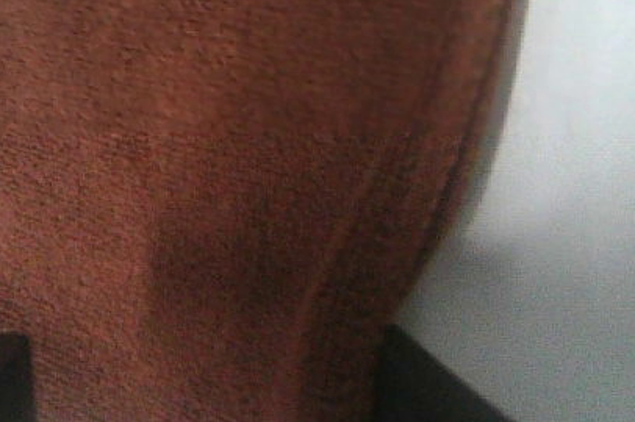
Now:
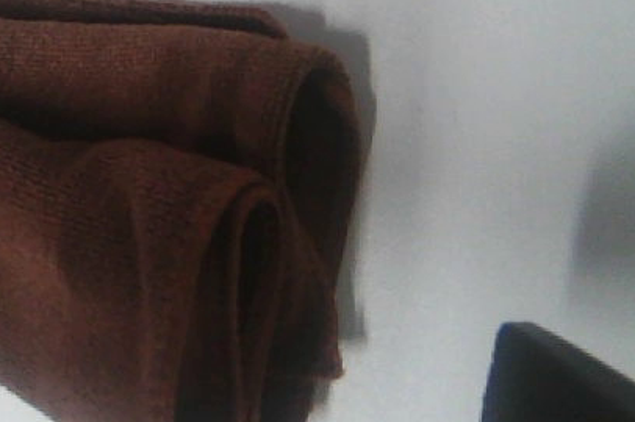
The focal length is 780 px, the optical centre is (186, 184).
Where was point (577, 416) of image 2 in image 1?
on the gripper
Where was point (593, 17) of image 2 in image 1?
out of view
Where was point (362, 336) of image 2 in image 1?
hidden
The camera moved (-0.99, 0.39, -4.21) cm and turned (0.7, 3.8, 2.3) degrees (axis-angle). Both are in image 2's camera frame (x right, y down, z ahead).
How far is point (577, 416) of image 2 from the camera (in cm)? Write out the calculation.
Match in image 1: it moves with the camera, so can't triangulate
Estimated depth ~ 9.6 cm
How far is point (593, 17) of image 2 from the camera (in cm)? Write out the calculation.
Match in image 1: out of view, so can't triangulate
Estimated depth ~ 14.0 cm
